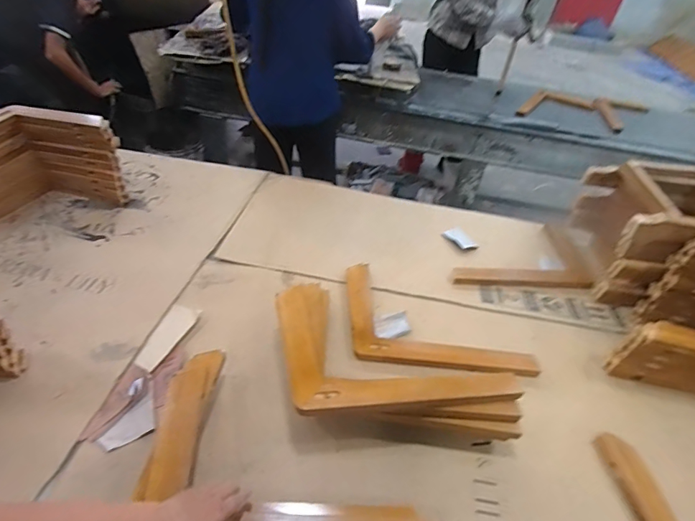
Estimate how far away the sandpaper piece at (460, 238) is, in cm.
136.7
